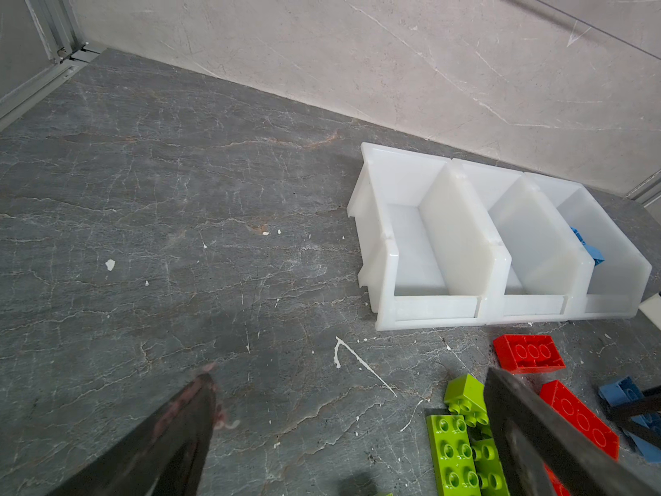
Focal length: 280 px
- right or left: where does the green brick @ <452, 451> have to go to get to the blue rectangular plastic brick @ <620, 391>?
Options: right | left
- right
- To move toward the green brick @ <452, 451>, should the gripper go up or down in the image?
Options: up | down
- down
